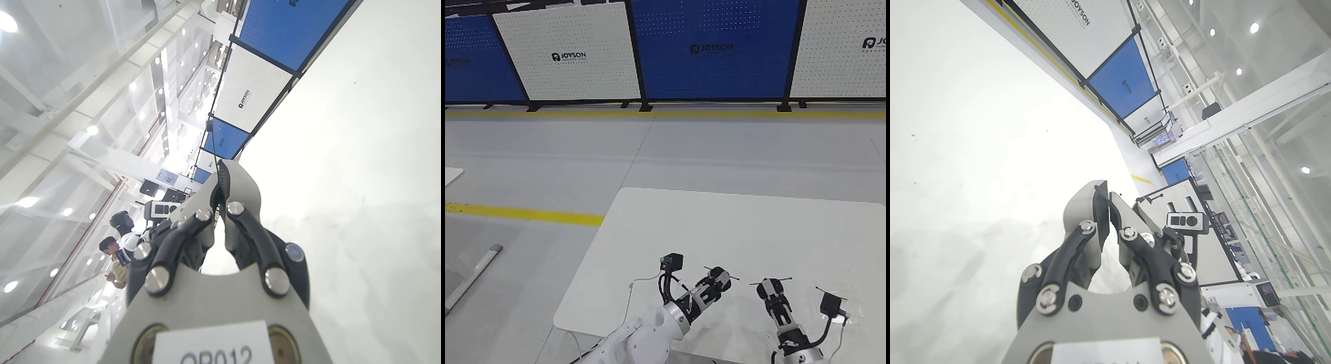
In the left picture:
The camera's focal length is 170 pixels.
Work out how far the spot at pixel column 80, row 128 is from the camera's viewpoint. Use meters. 5.257 m
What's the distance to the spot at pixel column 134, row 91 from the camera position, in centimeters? 671.9 cm
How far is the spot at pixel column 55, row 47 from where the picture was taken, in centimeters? 457.8 cm
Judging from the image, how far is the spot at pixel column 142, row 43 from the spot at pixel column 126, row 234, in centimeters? 824.5 cm
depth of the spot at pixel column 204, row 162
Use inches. 192.7 in
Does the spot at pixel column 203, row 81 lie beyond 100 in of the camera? yes
